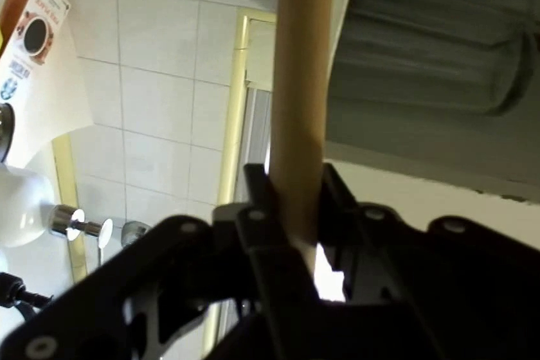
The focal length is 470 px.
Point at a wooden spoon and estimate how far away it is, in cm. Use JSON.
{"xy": [304, 53], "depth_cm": 14.9}
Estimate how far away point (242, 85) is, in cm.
64.1
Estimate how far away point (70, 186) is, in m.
0.84
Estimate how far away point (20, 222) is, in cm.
43.3
